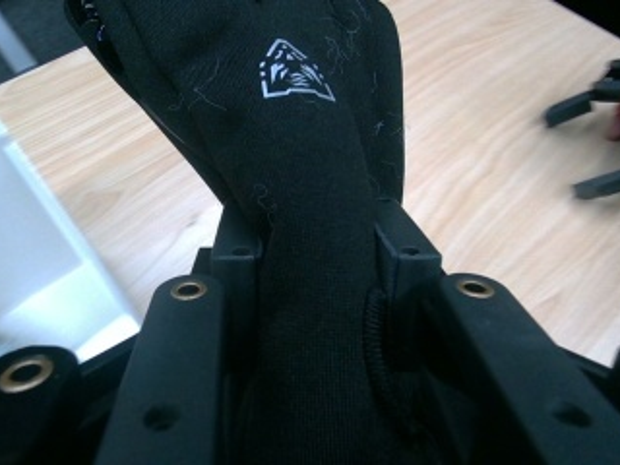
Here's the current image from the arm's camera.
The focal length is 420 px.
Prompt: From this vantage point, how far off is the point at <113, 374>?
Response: Approx. 6.7 cm

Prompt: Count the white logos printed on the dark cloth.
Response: One logo.

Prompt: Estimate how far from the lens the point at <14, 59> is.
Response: Approx. 128.2 cm

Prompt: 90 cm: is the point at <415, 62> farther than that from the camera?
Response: No

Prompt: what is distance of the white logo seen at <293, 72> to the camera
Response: Approx. 9.4 cm

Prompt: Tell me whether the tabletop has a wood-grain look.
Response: Yes, it does.

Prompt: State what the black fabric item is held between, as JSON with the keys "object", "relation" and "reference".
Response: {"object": "black fabric item", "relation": "held between", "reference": "gripper jaws"}

